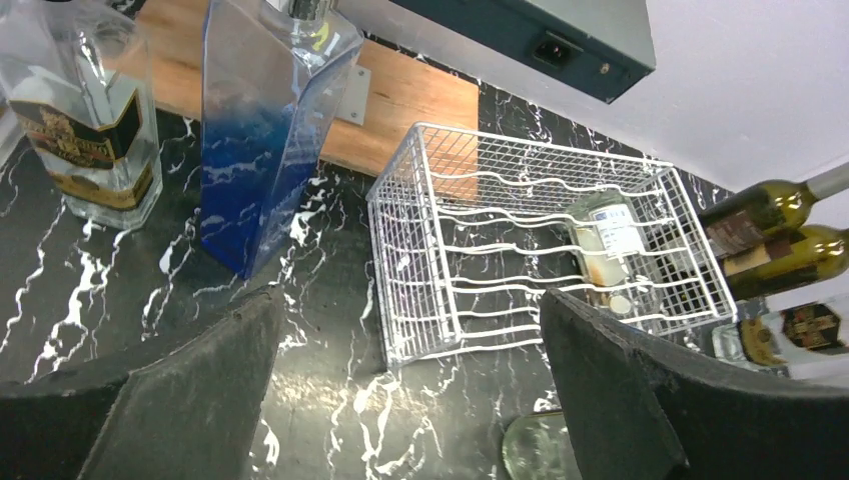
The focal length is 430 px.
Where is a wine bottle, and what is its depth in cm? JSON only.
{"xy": [768, 210], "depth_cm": 54.0}
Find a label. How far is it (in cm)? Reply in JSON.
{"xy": [89, 147], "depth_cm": 28.4}
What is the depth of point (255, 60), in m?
0.208
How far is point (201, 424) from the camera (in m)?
0.094
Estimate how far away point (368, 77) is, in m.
0.581
